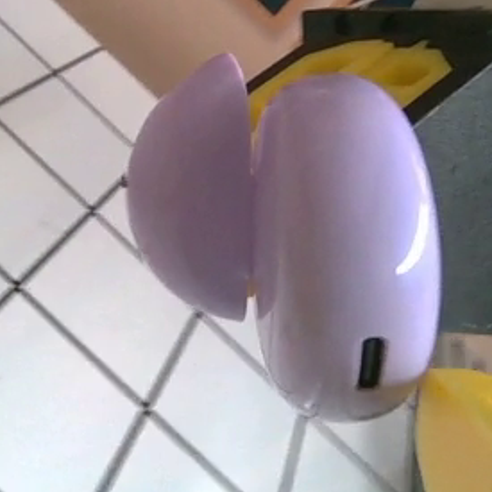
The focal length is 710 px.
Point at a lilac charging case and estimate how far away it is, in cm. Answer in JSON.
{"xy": [315, 219], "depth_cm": 8.4}
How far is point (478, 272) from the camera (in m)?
0.136
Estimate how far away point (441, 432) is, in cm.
8.3
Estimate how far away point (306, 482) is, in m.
0.438
